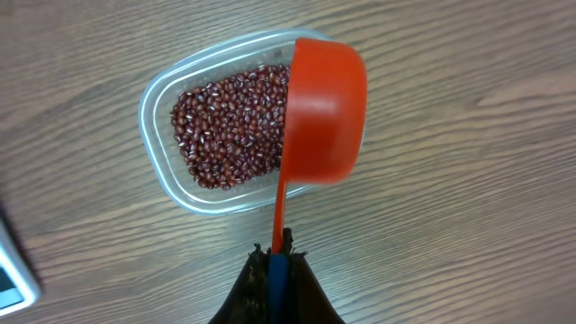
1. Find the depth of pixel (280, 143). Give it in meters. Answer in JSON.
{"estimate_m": 0.265}
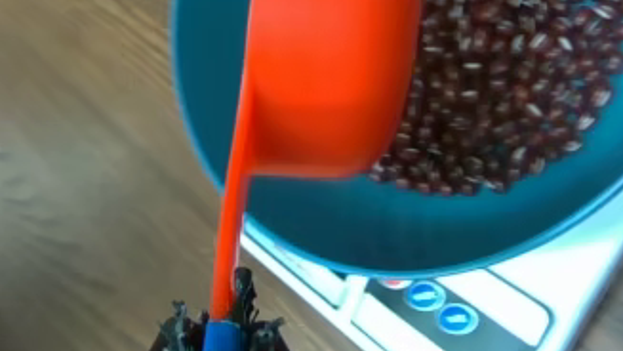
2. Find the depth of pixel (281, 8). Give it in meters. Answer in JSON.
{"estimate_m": 0.107}
